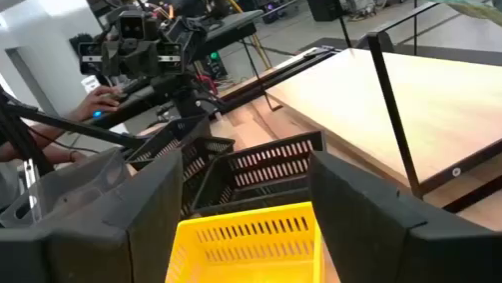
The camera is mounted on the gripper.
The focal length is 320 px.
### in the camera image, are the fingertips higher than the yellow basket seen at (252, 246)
Yes.

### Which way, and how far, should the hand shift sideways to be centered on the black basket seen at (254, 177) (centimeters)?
About 3.8 cm to the right.

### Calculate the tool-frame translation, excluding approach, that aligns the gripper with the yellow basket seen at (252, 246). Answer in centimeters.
It's 2.3 cm to the right and 18.2 cm down in the gripper's frame.

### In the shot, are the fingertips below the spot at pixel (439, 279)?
No.

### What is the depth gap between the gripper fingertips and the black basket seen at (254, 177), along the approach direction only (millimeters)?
275 mm along the approach axis.

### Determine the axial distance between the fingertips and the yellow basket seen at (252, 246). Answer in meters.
Close to 0.149 m.

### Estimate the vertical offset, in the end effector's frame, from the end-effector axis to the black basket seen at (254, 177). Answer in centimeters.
For the arm to point straight at the black basket seen at (254, 177), its up/down shift in the gripper's frame is 18.7 cm down.

